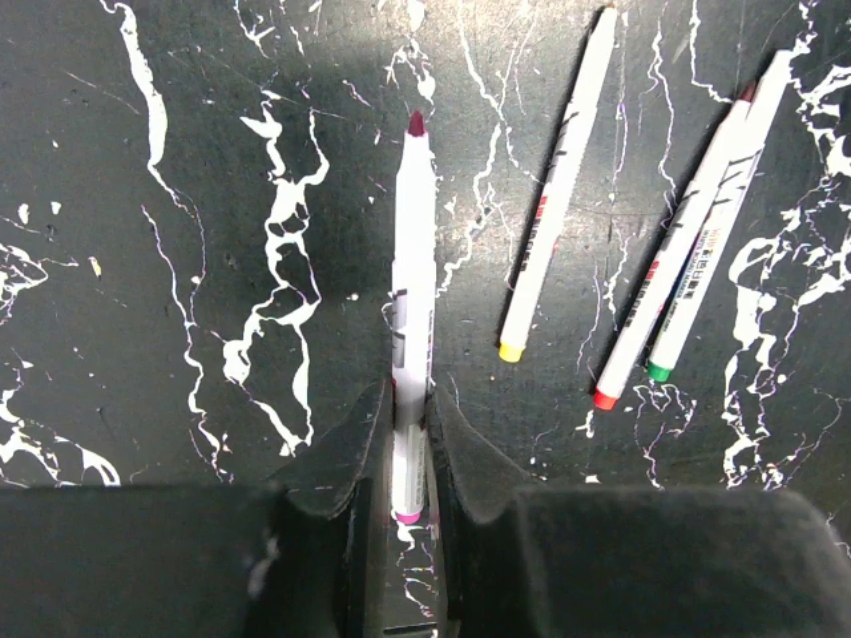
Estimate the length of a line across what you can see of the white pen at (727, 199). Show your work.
True span ≈ 12.8 cm
Endpoints: (656, 380), (786, 51)
Span in pixels = √((786 − 656)² + (380 − 51)²) = 354 px
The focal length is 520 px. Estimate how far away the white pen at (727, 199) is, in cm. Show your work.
Depth = focal length × true span / span in pixels = 520 × 12.8 / 354 = 18.8 cm
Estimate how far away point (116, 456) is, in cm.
23.5
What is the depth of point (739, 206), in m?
0.194
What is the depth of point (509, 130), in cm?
18.4
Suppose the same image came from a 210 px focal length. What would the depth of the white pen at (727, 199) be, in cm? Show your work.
Depth = focal length × true span / span in pixels = 210 × 12.8 / 354 = 7.6 cm
